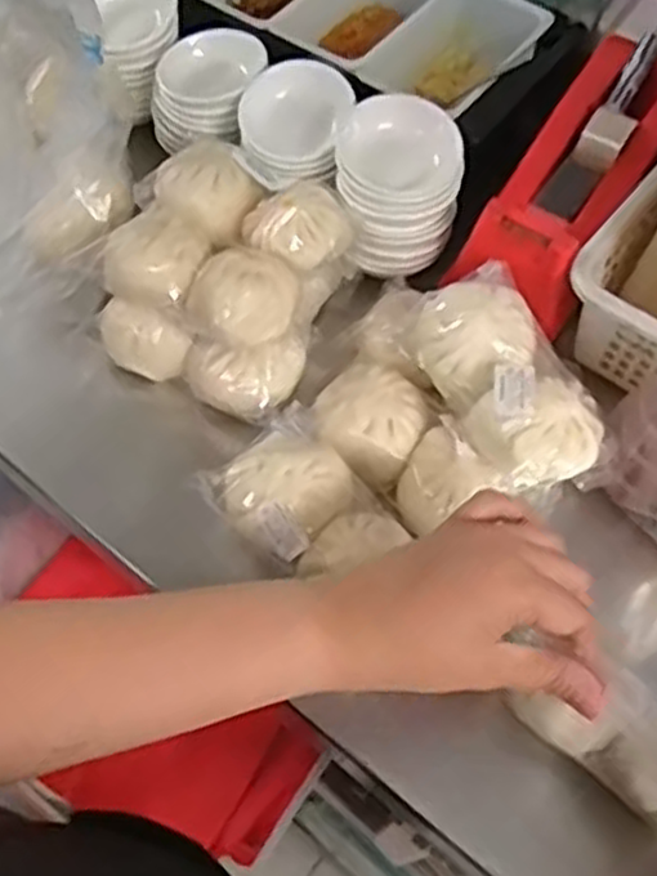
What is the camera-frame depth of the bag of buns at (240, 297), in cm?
53.4
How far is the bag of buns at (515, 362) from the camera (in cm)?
48.6
